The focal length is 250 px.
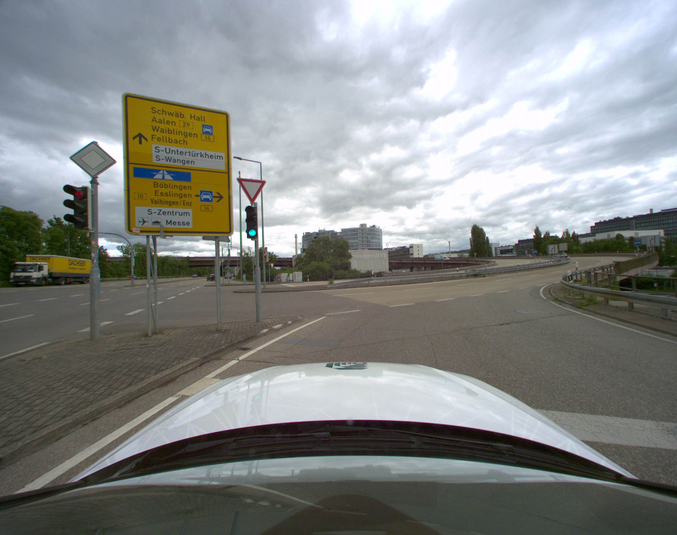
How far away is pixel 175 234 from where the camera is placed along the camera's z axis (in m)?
6.14

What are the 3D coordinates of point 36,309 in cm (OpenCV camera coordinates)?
(-1353, 190, 1118)

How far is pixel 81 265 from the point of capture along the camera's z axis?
4051 centimetres

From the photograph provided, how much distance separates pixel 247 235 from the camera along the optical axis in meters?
7.00

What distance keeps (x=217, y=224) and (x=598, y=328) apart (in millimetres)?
9781

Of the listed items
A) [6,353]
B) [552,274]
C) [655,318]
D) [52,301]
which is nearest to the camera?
[6,353]

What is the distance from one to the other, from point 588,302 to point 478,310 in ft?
15.1

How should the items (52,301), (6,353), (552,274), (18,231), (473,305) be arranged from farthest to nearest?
1. (18,231)
2. (552,274)
3. (52,301)
4. (473,305)
5. (6,353)

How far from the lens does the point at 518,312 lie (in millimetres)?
8845

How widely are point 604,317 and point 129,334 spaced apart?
42.3 feet

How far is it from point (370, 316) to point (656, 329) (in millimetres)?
7022

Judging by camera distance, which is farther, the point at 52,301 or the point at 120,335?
the point at 52,301

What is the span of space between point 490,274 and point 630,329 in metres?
29.3

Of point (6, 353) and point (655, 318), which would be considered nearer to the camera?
point (6, 353)

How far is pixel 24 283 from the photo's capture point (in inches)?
1222

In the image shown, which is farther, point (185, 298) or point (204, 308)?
point (185, 298)

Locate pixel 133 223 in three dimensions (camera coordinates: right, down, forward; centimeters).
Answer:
(-482, -97, 582)

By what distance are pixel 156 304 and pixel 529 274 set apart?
1380 inches

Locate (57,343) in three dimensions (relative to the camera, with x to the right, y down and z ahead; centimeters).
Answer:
(-607, 163, 539)

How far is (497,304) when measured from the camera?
421 inches

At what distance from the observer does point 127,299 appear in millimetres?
15397

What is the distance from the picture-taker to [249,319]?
8.62 m

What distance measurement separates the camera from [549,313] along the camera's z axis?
831cm
